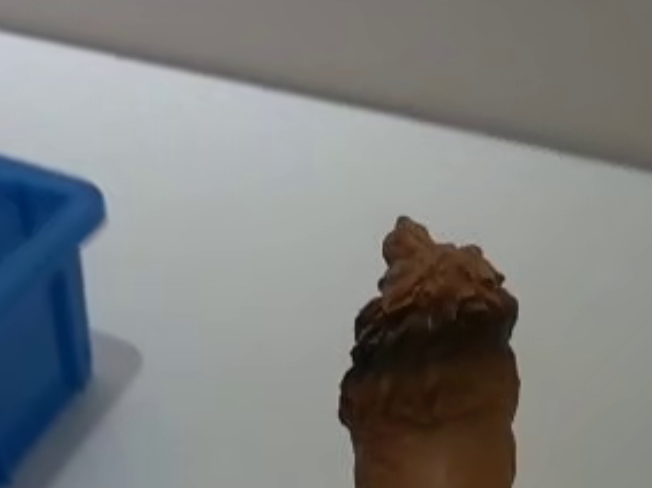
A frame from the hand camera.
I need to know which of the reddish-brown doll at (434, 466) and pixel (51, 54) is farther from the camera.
Pixel (51, 54) is the more distant one.
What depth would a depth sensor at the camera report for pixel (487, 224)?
I'd say 43.5 cm.
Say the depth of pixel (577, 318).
It's about 38.2 cm away.
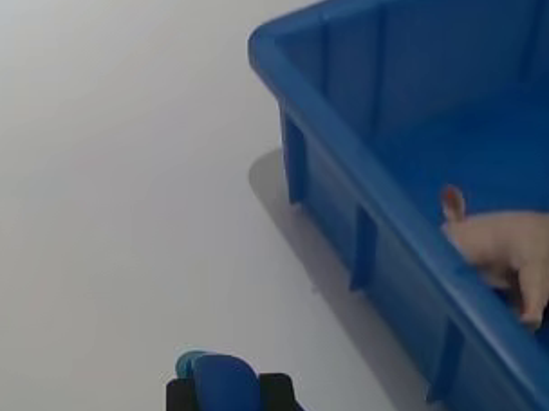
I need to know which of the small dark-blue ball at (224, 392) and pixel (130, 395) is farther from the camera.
Pixel (130, 395) is the more distant one.
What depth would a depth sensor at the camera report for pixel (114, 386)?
I'd say 23.3 cm.
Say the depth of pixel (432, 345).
It's about 21.0 cm away.
